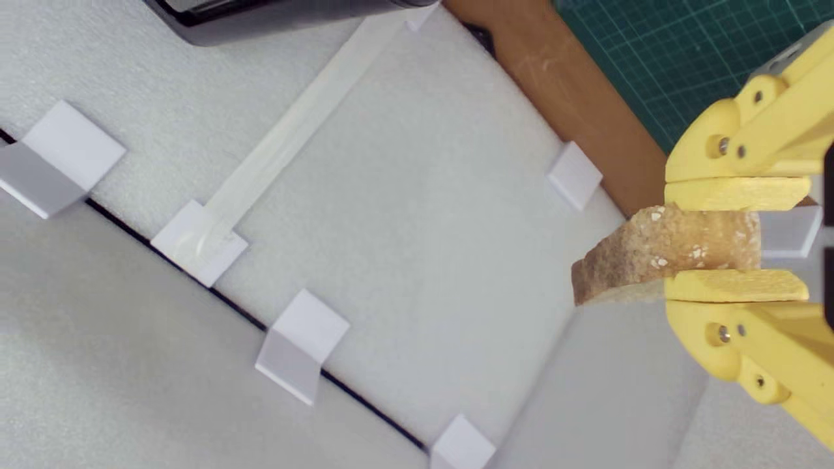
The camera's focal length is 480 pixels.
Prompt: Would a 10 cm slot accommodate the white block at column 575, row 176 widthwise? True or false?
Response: True

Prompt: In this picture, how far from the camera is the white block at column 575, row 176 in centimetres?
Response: 71.1

